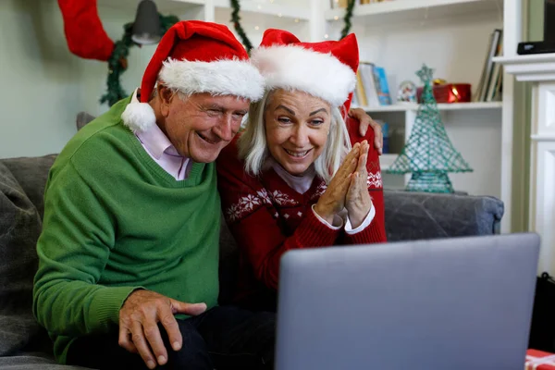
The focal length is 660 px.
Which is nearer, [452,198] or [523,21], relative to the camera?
[452,198]

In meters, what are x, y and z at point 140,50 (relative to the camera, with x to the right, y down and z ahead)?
(-0.71, -0.70, 3.42)

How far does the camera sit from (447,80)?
3578mm

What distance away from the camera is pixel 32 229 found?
1.44m

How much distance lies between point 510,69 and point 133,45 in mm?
1691

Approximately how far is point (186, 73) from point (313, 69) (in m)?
0.34

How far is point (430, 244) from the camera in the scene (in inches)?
28.7

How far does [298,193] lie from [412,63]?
2.34m

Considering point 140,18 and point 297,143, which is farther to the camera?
point 140,18

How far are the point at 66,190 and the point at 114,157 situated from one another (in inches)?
4.4

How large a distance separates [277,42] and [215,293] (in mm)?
642

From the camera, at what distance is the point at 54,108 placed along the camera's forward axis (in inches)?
123

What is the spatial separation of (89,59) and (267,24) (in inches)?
43.3

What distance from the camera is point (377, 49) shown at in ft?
12.6

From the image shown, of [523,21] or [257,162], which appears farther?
[523,21]

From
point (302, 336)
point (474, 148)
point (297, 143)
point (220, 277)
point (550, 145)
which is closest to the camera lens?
point (302, 336)

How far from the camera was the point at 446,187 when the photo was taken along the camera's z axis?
8.87ft

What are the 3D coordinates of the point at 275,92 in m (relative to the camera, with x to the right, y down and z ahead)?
(-0.01, -0.21, 1.50)

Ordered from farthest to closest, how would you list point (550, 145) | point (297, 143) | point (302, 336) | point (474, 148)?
point (474, 148)
point (550, 145)
point (297, 143)
point (302, 336)

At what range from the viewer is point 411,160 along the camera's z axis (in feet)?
9.04

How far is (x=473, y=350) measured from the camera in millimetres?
792

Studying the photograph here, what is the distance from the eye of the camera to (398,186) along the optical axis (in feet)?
12.4

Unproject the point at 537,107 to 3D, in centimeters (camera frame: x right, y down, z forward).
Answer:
(107, -32, 271)
